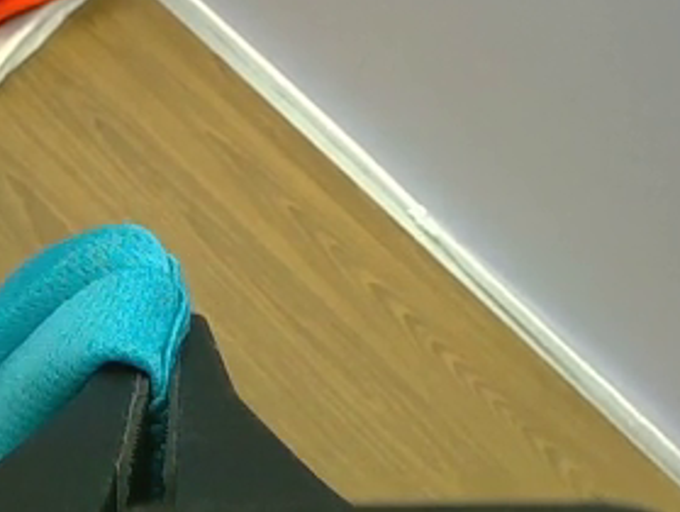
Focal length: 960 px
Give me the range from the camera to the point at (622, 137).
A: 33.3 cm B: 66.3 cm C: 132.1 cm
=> B
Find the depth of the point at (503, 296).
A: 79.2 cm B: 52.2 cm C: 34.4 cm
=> A
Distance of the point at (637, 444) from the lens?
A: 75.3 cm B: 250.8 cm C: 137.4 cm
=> A
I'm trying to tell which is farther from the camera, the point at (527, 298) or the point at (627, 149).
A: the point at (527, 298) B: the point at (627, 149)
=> A
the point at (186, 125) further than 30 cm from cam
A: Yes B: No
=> A
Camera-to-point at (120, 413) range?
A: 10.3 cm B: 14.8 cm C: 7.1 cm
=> A
